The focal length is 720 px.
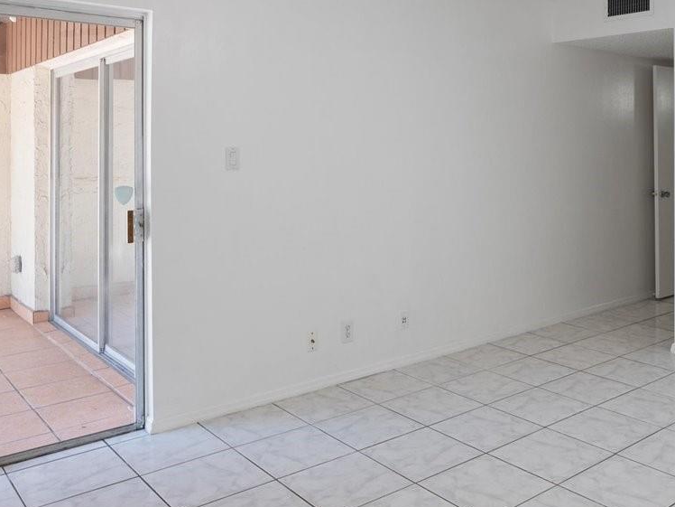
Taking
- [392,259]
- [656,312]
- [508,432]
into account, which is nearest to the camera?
[508,432]

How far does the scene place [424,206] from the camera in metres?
4.67

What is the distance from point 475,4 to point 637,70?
2046 millimetres

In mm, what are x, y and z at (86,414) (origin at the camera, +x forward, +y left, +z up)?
(4067, 1260, -799)

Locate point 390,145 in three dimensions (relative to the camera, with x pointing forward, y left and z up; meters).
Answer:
(4.47, -0.34, 0.68)

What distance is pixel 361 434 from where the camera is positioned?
3675 mm

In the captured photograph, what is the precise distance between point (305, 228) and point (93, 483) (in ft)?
5.29

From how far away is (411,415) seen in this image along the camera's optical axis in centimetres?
388

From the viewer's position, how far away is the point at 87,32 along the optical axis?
3740 millimetres

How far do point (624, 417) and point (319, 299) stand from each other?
180 centimetres

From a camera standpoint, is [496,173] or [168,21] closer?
[168,21]

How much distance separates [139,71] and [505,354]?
2881 mm

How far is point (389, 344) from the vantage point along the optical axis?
4.65 meters

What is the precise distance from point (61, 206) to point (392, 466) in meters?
2.34

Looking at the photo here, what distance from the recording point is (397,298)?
464 cm

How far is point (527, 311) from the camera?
17.5 ft

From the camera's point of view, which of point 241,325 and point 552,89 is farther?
point 552,89

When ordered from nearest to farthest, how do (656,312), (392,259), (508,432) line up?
(508,432), (392,259), (656,312)

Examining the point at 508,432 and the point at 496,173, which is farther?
the point at 496,173

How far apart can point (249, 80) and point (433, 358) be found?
2172 millimetres

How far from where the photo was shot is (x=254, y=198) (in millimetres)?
4001

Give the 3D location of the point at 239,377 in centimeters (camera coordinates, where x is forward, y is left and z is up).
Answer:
(409, 50, -64)

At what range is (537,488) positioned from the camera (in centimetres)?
300
